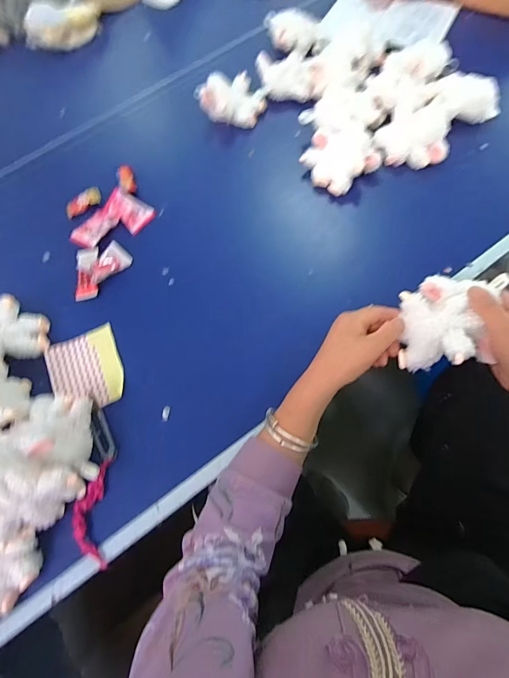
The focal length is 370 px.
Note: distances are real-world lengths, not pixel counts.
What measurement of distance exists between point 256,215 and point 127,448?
1.381 ft

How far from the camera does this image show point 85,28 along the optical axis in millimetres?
915

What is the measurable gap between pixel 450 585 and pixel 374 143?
2.121 ft

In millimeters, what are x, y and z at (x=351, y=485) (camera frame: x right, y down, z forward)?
(252, 380, 954)

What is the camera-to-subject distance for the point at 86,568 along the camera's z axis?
16.53 inches

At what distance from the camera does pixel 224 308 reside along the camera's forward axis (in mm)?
556

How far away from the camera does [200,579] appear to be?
333 millimetres

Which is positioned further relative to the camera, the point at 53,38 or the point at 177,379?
the point at 53,38

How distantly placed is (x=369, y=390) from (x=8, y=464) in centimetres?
89.2

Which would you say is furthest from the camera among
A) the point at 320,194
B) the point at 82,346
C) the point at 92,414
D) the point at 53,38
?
the point at 53,38

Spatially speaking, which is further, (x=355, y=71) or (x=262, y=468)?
(x=355, y=71)

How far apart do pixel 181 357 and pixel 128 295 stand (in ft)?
0.483

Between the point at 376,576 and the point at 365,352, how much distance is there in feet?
0.875

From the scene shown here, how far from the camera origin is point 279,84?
2.346 feet

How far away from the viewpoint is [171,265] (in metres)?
0.602

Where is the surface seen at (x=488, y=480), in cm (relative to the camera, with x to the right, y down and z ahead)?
(33.5, 20.3, 52.7)

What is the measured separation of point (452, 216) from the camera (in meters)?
0.569

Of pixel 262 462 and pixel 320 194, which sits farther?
pixel 320 194

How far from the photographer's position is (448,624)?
287mm

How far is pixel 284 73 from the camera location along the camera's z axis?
2.338 feet

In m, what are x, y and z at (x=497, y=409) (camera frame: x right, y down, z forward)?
(0.352, 0.102, 0.535)

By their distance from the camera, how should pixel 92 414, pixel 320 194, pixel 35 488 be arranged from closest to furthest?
pixel 35 488
pixel 92 414
pixel 320 194

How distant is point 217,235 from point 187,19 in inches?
27.71
